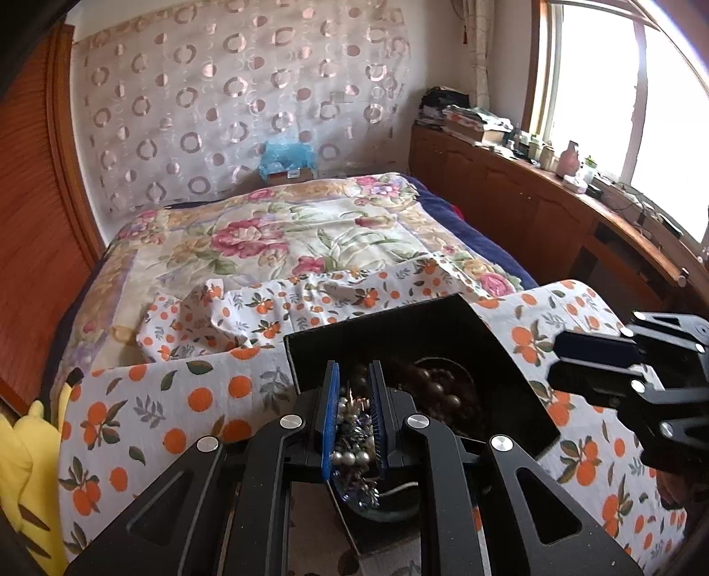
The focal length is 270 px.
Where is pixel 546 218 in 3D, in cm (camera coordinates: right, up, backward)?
(93.3, 40.5, -104.1)

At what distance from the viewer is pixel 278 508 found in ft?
0.158

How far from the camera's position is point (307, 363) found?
0.538 ft

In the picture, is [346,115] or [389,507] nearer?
[389,507]

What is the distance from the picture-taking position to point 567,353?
11.5 cm

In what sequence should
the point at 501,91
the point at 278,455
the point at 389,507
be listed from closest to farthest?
1. the point at 278,455
2. the point at 389,507
3. the point at 501,91

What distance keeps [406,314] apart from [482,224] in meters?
1.553

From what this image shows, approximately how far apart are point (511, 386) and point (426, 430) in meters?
0.110

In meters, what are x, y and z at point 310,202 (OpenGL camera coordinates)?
(-0.181, 0.409, -1.066)

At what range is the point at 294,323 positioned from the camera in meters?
0.587

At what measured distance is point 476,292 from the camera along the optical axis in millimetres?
629

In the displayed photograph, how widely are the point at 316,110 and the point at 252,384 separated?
187.3cm

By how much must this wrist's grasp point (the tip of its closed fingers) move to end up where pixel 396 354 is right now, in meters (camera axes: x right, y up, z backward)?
(0.030, -0.003, -0.060)

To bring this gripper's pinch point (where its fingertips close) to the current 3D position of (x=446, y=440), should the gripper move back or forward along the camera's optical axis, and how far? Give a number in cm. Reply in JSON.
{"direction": "back", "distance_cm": 6.2}

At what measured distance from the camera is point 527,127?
1236 millimetres

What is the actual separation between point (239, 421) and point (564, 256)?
1.396 m

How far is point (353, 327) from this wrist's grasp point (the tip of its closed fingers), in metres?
0.040

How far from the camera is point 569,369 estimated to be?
94 mm

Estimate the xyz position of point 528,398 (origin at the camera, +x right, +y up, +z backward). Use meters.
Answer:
(0.106, -0.058, -0.134)

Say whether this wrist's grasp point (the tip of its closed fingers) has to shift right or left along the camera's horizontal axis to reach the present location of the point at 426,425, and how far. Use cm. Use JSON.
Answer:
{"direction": "right", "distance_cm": 2.2}

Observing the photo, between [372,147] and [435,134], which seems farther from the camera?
[372,147]

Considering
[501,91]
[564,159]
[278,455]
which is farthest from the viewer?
[501,91]

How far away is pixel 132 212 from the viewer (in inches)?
53.81

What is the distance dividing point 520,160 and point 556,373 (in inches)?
63.38

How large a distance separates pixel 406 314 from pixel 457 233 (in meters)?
0.886

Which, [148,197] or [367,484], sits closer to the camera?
[367,484]

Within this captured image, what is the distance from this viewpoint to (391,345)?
0.186 meters
